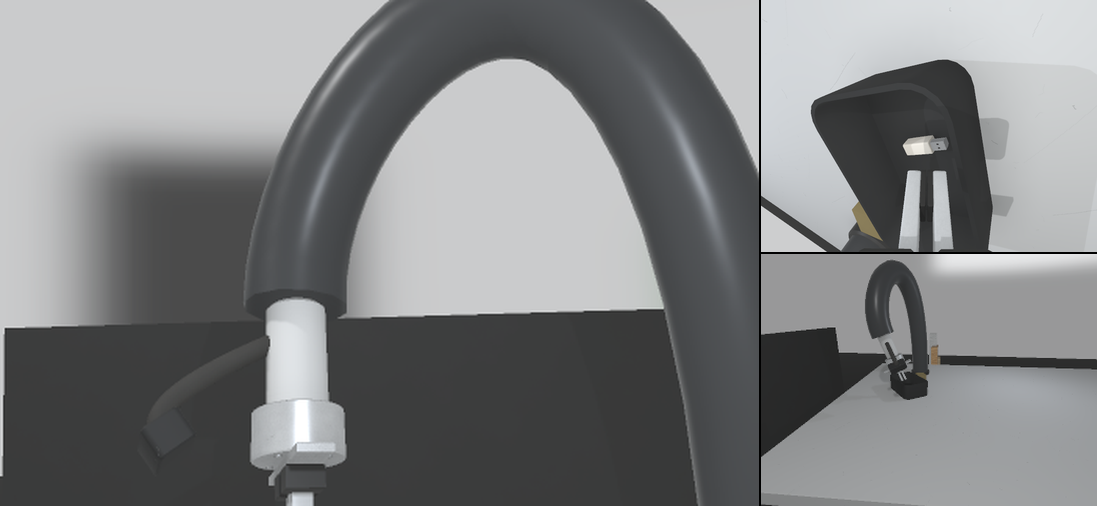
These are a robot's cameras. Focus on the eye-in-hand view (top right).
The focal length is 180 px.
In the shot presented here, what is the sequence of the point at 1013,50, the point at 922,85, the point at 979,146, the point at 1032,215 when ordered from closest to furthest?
the point at 922,85, the point at 1013,50, the point at 979,146, the point at 1032,215

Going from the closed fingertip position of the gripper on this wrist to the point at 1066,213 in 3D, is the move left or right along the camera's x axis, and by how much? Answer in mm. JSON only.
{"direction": "right", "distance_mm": 108}

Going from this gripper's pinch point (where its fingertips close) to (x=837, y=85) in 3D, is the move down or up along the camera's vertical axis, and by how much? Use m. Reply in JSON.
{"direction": "up", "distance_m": 0.064}

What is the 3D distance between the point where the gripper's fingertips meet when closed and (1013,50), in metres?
0.09

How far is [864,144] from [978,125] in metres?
0.10

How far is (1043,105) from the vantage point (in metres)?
0.11

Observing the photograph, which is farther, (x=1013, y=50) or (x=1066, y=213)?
(x=1066, y=213)

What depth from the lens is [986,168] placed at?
14.7 cm

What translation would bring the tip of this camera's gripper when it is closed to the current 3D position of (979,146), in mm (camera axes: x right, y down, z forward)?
(38, -12, 36)

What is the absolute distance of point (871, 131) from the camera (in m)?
0.16

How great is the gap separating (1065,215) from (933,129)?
125mm

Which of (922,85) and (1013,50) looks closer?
(922,85)

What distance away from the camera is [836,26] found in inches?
5.40

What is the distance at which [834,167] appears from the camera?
0.807 feet

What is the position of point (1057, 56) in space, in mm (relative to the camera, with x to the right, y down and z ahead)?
(68, -36, 95)

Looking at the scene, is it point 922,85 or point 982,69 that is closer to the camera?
point 922,85

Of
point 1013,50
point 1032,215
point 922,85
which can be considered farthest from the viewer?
point 1032,215

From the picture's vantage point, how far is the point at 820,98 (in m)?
0.10

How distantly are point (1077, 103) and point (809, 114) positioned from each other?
0.24 meters

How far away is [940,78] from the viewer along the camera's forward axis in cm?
8.8

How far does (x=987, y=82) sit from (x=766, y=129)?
31.7cm

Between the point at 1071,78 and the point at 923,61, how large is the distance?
88mm

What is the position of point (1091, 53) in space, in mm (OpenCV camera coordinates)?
(80, -36, 89)

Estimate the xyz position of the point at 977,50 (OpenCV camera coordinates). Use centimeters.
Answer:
(2.9, -4.5, 10.8)

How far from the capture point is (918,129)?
152mm

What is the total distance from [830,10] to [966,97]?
12.0 centimetres

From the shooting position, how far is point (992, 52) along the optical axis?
0.11 m
